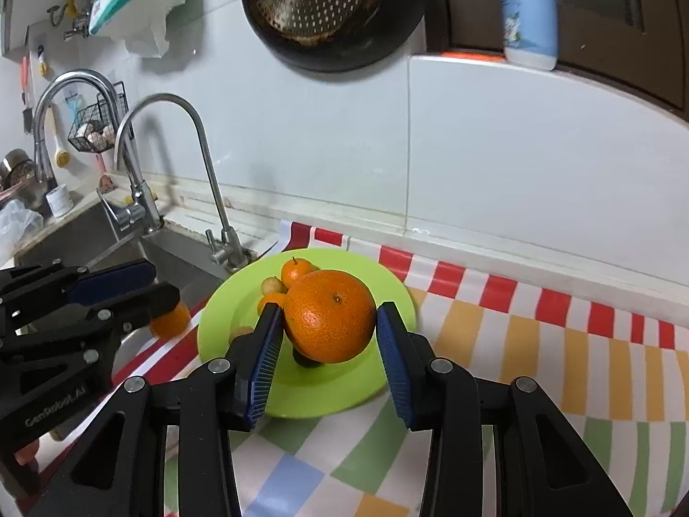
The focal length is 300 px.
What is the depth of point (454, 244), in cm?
32.0
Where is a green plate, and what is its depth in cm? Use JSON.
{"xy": [349, 395], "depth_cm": 20.6}
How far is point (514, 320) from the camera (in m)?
0.26
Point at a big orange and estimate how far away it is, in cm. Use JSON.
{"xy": [330, 316], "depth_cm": 10.6}
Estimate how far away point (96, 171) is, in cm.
80.6
